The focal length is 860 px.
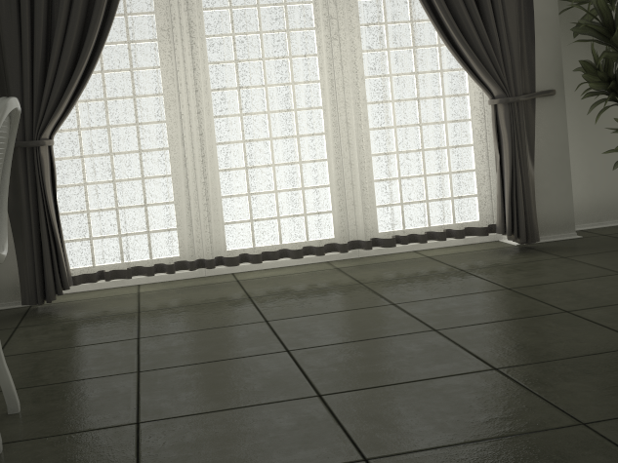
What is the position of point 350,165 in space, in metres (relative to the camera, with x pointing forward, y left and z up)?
(5.30, -0.25, 0.41)

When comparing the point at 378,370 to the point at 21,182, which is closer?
the point at 378,370

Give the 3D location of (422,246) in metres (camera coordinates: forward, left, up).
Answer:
(5.71, -0.75, -0.09)

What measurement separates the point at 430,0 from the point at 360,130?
88cm

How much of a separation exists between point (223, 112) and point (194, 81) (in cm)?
25

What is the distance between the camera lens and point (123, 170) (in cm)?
502

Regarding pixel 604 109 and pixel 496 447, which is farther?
pixel 604 109

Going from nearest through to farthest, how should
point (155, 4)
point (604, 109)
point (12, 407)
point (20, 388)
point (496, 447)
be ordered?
point (496, 447), point (12, 407), point (20, 388), point (155, 4), point (604, 109)

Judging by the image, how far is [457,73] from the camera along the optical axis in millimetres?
5286

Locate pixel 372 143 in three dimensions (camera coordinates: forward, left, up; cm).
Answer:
(528, -39, 54)

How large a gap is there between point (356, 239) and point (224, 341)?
5.98ft

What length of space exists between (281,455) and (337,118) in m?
3.09

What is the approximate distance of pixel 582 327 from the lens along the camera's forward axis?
3394 mm

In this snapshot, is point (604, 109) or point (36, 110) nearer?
point (36, 110)

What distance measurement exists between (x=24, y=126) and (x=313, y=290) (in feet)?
5.98

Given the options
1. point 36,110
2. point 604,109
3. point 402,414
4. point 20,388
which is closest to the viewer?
point 402,414

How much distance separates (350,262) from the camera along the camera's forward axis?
548 centimetres

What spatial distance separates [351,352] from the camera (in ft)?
11.0

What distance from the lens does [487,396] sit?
2700mm

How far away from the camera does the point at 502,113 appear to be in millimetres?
5159

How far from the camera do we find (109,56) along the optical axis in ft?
16.1

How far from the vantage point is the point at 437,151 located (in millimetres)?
5301

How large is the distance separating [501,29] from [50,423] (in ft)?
11.7
